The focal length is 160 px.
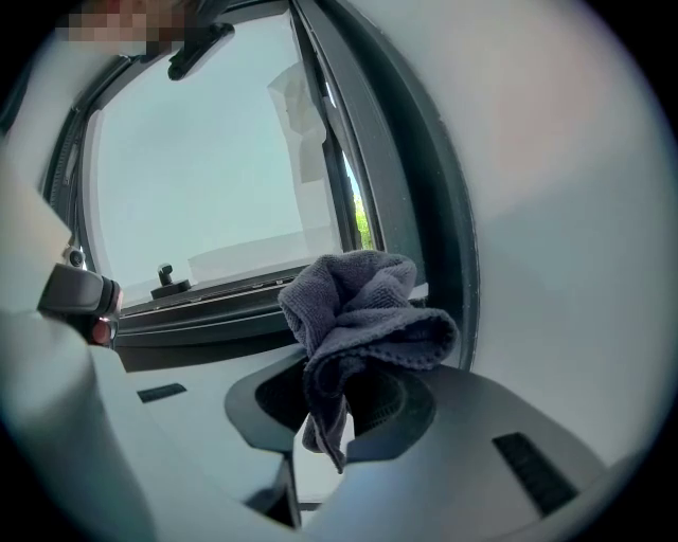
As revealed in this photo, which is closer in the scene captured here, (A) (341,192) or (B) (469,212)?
(B) (469,212)

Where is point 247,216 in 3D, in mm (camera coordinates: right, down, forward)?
(-173, -97, 274)

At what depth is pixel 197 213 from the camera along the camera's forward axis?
10.02 inches

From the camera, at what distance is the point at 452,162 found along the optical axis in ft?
0.28

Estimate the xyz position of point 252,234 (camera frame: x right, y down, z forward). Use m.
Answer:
(-0.165, -0.063, 0.284)

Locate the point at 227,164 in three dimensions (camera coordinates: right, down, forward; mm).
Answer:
(-217, -201, 243)

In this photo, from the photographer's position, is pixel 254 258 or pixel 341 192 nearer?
pixel 341 192

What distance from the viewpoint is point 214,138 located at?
0.22 metres

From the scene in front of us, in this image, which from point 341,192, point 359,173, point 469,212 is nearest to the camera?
point 469,212

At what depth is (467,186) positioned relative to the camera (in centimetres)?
8.6

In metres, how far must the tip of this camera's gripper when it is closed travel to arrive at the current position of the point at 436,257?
0.10

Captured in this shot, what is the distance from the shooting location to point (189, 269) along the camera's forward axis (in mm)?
274

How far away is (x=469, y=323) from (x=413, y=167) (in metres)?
0.13

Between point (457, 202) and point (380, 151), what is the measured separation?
0.07 meters

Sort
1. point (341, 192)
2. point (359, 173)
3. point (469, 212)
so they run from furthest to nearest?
point (341, 192) → point (359, 173) → point (469, 212)

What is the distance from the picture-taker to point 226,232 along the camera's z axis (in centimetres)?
27.4

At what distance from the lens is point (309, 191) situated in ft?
0.90

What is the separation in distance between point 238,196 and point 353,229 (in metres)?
0.23

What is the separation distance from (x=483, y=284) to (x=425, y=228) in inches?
2.37

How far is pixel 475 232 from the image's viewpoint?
0.09m

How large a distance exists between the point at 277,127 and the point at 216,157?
0.14 metres

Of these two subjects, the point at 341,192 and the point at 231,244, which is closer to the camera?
the point at 341,192

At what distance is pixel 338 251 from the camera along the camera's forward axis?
282mm

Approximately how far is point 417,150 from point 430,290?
109 millimetres

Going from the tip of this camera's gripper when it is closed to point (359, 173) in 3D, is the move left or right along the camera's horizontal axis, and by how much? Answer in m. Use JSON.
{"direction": "right", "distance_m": 0.025}

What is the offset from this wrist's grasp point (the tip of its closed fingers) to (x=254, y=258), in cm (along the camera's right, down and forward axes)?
(-15.8, -6.9, 18.8)
